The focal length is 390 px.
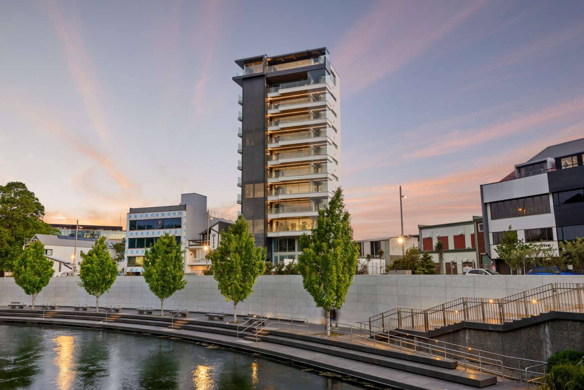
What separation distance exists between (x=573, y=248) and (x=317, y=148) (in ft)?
124

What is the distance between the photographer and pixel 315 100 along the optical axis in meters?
59.9

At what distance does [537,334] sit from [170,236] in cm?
3166

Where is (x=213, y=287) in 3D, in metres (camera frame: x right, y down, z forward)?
(-7.07, 8.34, 35.03)

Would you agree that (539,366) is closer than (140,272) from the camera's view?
Yes

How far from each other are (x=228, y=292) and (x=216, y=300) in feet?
19.5

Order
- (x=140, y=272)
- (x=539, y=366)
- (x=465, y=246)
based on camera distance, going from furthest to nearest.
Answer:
(x=140, y=272), (x=465, y=246), (x=539, y=366)

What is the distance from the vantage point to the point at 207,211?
254 feet

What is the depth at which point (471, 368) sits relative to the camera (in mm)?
16062

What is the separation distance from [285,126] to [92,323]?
37.2 meters

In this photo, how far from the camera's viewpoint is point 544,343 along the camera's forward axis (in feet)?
51.4

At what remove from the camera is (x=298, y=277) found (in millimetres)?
29234

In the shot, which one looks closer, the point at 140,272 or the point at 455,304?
the point at 455,304

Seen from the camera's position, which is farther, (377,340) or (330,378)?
(377,340)

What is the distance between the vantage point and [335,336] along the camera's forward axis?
22.3 meters

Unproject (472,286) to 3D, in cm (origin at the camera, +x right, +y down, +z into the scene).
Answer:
(959, 488, 2067)

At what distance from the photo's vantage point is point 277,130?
60469 millimetres

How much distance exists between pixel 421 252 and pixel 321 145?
72.8ft

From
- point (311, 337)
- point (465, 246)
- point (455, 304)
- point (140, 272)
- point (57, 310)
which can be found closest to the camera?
point (455, 304)

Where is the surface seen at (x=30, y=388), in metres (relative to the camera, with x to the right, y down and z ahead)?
(-10.19, 7.55, 15.20)

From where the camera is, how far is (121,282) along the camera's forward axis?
4106 centimetres

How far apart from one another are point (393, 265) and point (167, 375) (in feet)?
88.3

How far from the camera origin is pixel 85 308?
39594 mm
